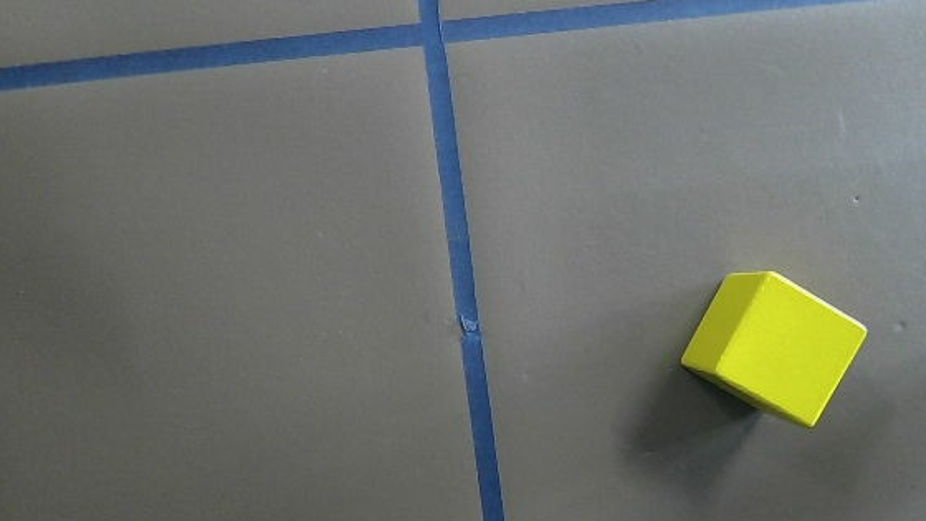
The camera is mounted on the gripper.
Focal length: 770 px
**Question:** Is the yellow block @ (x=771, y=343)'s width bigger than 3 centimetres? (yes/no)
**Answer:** yes

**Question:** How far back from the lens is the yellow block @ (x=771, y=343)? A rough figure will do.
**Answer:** Approximately 31 centimetres.

